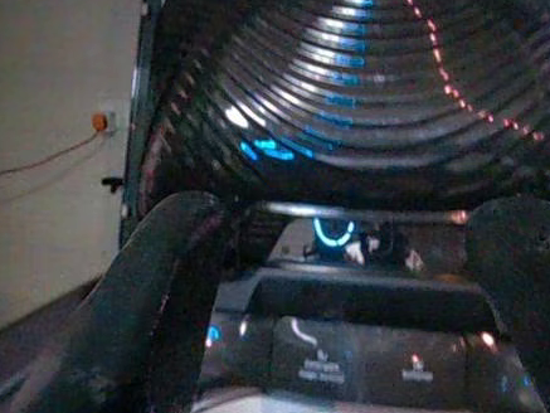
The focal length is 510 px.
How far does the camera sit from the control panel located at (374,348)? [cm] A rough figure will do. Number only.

45

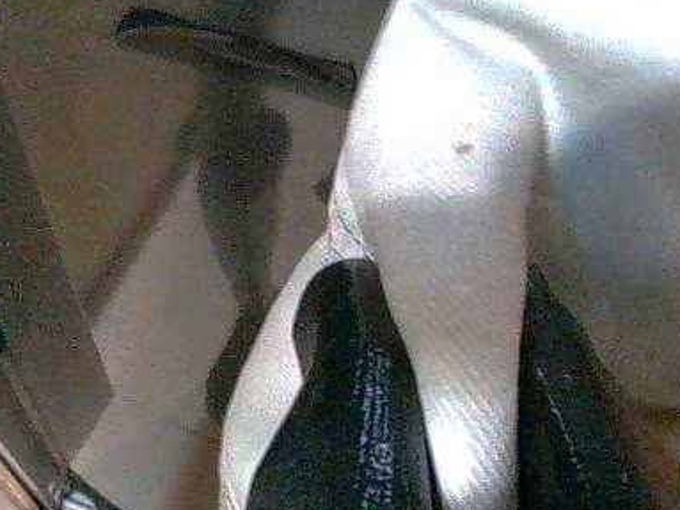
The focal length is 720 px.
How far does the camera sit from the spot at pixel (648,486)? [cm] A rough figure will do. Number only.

6

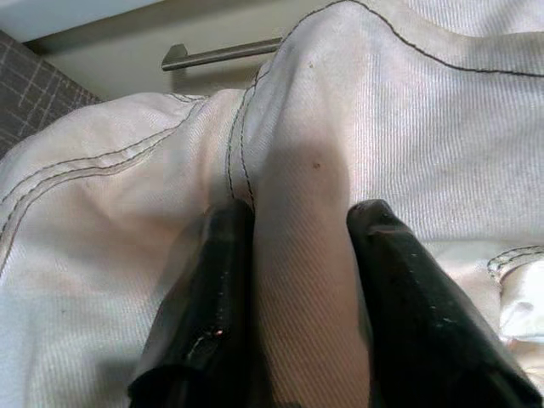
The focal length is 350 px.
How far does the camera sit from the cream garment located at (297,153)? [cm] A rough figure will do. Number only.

8

